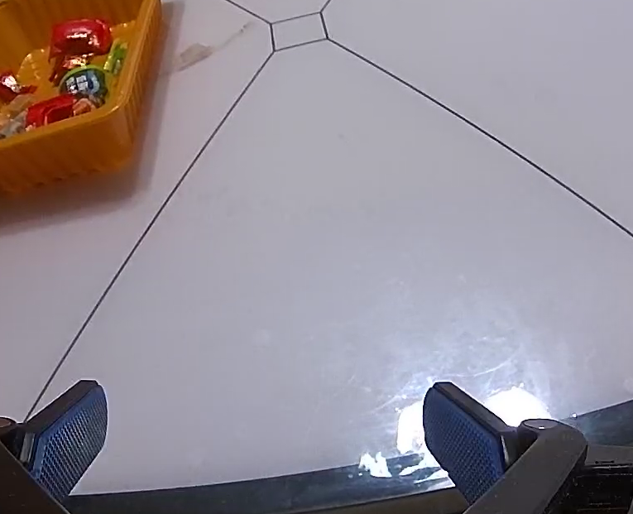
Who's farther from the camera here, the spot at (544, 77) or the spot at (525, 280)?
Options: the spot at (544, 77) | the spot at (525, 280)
the spot at (544, 77)
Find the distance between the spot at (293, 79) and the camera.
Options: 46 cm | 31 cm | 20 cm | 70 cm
46 cm
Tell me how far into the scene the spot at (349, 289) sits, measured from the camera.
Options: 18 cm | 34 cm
34 cm
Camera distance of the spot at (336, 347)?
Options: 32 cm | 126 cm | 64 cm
32 cm
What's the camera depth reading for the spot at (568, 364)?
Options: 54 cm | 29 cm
29 cm
